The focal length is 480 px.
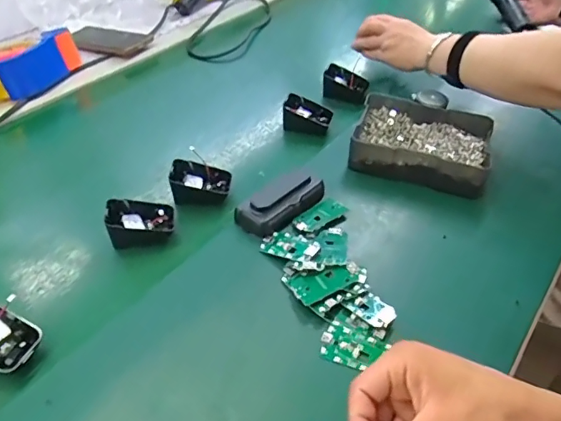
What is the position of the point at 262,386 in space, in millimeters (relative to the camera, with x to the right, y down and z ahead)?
(-14, 142, 388)

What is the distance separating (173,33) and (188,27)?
0.047 m

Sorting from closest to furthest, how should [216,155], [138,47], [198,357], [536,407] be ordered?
[536,407], [198,357], [216,155], [138,47]

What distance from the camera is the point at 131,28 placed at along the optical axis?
93.1 cm

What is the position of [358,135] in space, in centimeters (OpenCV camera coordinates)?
(9.6, -9.3, 59.6)

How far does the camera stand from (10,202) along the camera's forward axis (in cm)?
77.9

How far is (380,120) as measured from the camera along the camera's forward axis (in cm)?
63.9

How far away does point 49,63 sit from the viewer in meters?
0.749

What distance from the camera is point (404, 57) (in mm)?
704

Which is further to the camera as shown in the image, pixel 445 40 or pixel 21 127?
pixel 21 127

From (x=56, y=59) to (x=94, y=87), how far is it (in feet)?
0.226

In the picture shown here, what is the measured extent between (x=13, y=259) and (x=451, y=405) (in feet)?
2.383

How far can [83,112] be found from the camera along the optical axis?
80.7 centimetres

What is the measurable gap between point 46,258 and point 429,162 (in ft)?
2.069

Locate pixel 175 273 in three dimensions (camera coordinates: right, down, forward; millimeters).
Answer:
(-108, 64, 495)

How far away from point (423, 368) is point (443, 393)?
0.019 metres

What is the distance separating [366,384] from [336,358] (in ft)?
0.327

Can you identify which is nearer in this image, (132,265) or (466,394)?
(466,394)

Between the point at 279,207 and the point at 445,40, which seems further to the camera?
the point at 445,40

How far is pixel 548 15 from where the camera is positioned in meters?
0.961

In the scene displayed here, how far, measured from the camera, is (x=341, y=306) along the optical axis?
44.0 cm

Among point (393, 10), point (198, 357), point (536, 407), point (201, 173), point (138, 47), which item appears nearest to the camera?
point (536, 407)

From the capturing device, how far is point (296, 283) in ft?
1.491
